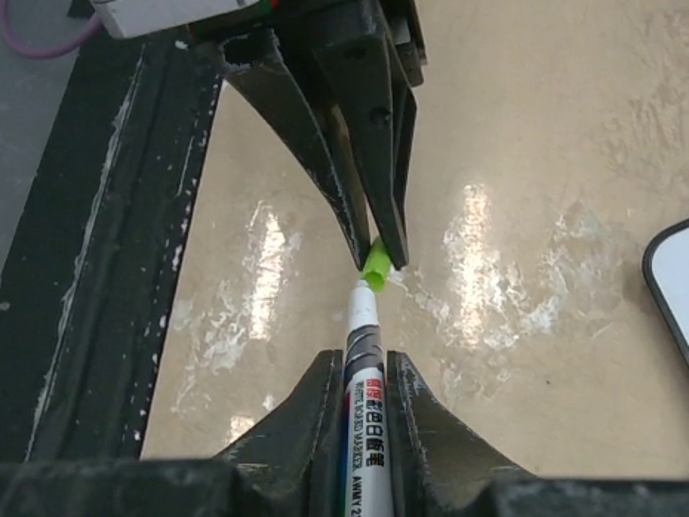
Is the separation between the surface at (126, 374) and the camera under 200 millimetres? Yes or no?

no

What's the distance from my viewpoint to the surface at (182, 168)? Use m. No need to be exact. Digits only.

0.42

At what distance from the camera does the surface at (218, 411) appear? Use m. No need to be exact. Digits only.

0.35

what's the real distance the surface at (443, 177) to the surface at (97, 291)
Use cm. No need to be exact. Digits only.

24

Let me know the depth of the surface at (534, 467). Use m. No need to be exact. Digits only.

0.33

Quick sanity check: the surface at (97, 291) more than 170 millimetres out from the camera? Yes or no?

yes

